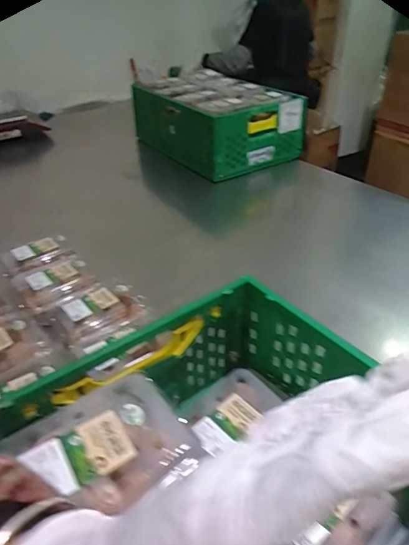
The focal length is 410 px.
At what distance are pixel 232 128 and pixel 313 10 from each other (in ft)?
5.181

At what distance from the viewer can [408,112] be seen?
2.284 m

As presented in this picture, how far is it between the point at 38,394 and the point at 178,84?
1.349m

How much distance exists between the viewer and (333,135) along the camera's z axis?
8.431 feet

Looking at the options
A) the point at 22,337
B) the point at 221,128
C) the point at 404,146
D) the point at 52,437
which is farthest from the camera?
the point at 404,146

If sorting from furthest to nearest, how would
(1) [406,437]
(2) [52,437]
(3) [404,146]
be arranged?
(3) [404,146]
(2) [52,437]
(1) [406,437]

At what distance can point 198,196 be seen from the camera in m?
1.427

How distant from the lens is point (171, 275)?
5.173ft

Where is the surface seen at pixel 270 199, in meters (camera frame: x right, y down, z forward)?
(0.236, -0.263, 1.480)

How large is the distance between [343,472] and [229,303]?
46.2cm

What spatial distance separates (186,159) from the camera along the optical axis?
1402mm

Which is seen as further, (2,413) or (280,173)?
(280,173)

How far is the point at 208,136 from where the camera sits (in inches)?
48.13

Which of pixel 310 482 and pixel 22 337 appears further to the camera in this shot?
pixel 22 337

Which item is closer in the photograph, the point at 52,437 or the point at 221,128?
the point at 52,437

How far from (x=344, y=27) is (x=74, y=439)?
2.647 metres

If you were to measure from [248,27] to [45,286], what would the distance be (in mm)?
1649

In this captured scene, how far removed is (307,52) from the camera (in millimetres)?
2094

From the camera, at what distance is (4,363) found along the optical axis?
27.13 inches

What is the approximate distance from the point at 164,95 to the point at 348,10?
149.7 cm

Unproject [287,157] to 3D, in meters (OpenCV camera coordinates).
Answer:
(0.294, -0.406, 1.457)

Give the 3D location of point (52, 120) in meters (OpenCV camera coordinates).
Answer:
(-0.658, -0.658, 1.790)

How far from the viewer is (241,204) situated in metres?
1.458
